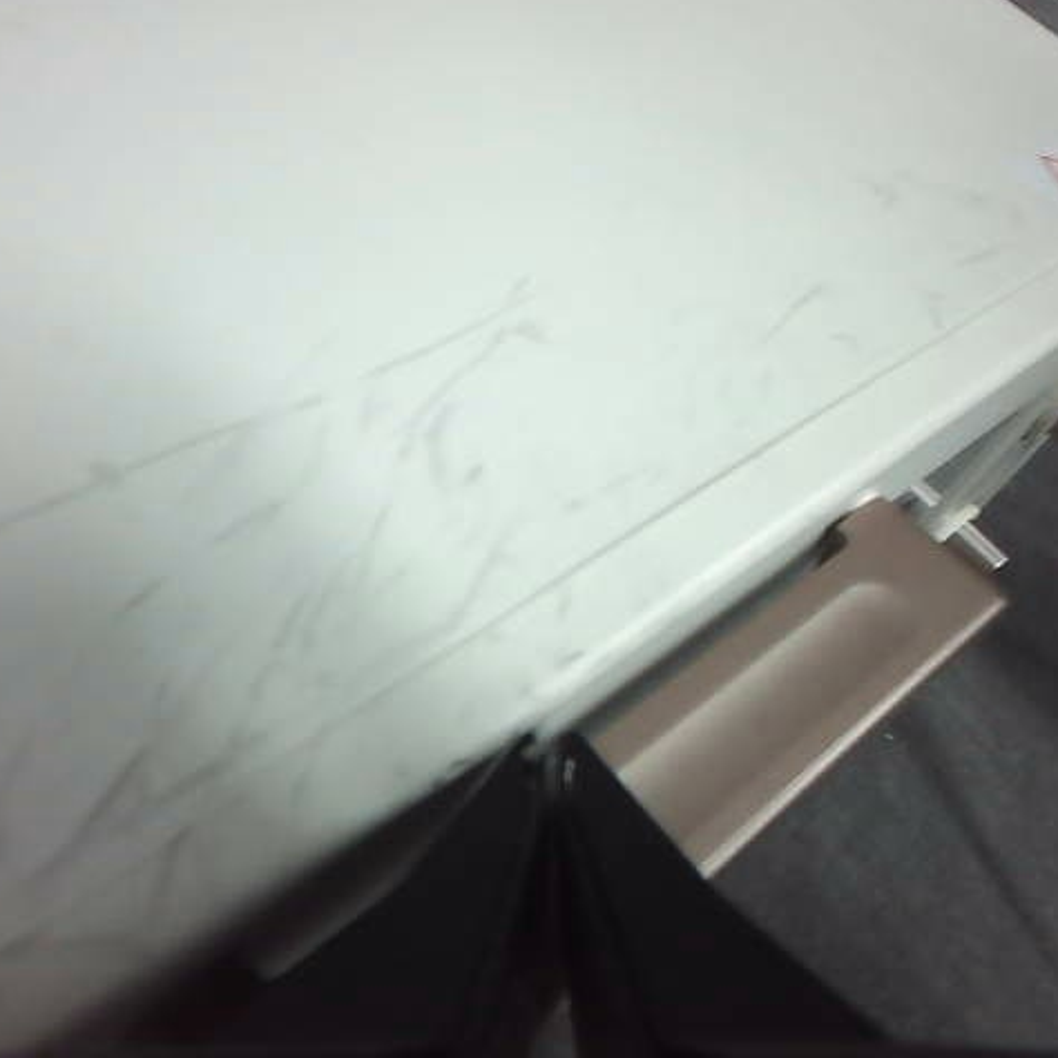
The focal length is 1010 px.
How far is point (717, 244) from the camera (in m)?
0.18
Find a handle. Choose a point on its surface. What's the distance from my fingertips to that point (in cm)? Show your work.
Where the fingertips would meet: at (551, 728), depth ≈ 13.3 cm
Handle: at (802, 690), depth ≈ 14.7 cm
Ahead = object depth - fingertip depth = 14.7 - 13.3 = 1.4 cm
Right of the fingertips ≈ 3.6 cm
Down from the fingertips ≈ -0.3 cm
Distance = sqrt(ahead^2 + right^2 + down^2) = sqrt(1.4^2 + 3.6^2 + (-0.3)^2) = 3.9 cm
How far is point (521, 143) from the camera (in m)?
0.18
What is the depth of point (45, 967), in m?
0.10
